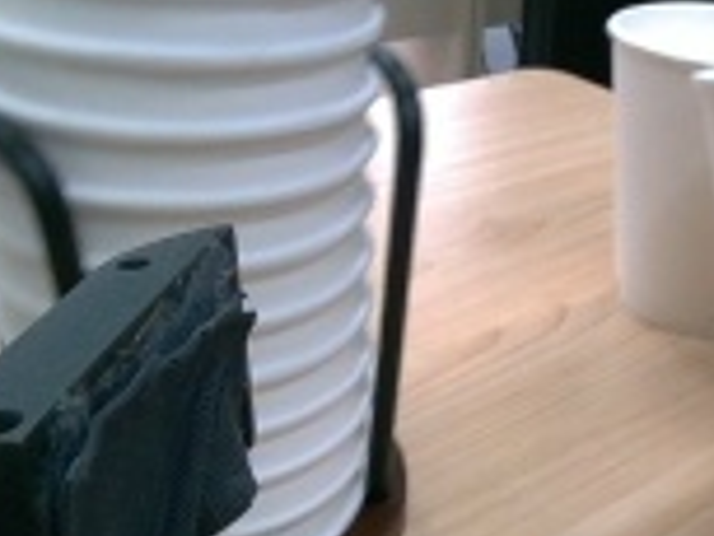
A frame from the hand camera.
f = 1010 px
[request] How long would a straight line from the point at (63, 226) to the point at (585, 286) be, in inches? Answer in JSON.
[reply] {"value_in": 10.0}
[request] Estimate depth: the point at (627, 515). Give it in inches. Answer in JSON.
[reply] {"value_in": 11.2}
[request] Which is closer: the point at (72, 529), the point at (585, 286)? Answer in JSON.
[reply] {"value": "point at (72, 529)"}
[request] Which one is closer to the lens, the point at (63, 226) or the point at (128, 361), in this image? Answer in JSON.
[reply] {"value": "point at (128, 361)"}
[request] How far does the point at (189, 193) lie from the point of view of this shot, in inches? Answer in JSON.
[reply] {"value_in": 8.0}
